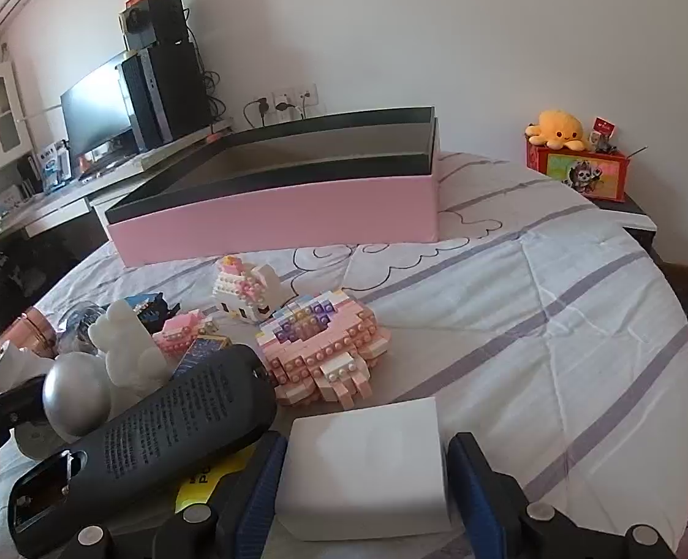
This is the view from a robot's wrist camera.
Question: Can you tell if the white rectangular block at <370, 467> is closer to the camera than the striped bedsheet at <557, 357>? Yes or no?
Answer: Yes

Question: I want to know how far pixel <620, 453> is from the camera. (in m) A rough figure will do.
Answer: 0.09 metres

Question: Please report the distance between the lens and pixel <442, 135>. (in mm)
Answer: 1254 millimetres

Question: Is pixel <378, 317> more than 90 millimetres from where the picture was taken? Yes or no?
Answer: Yes

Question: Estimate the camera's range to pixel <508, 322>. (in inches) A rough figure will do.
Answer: 6 inches

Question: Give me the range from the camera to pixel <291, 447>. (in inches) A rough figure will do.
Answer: 4 inches

